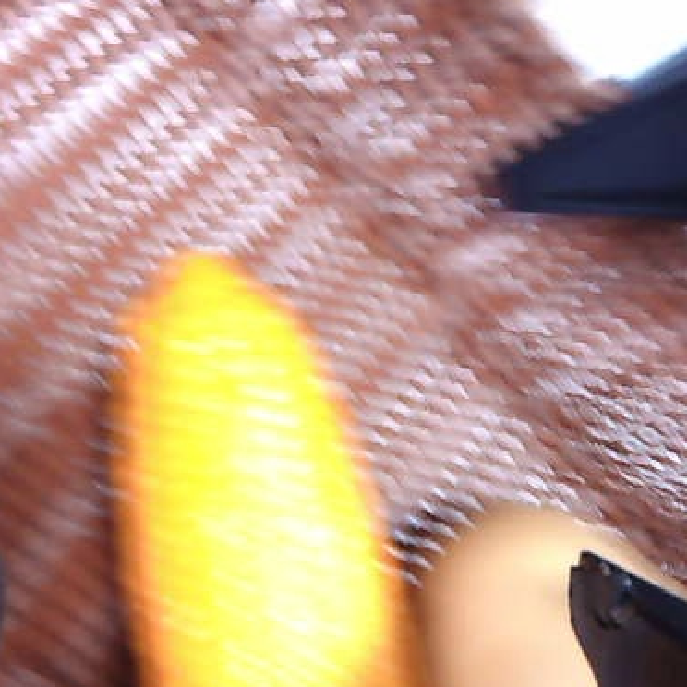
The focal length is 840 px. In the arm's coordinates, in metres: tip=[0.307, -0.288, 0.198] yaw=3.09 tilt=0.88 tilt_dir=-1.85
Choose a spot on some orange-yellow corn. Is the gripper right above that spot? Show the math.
Orange-yellow corn: at (266, 602)
Spot straight below the gripper: (226, 654)
Error right in the image ≈ 0.007 m
Error up in the image ≈ 0.010 m
Image right, in the arm's axes = (cos(yaw), sin(yaw)) = (cos(3.09), sin(3.09)) = (-0.999, 0.052)
Image up, in the arm's axes = (-sin(yaw), cos(yaw)) = (-0.052, -0.999)
Move = error right × image right + error up × image up = 0.007 × (-0.999, 0.052) + 0.010 × (-0.052, -0.999) = (-0.008, -0.010) m
Goal = tip + move = (0.307, -0.288) + (-0.008, -0.010) = (0.299, -0.298) m
Length of the move = √((-0.008)² + (-0.010)²) = 0.013 m
Lined up (within 0.02 m)? 0.013 < 0.02, so yes
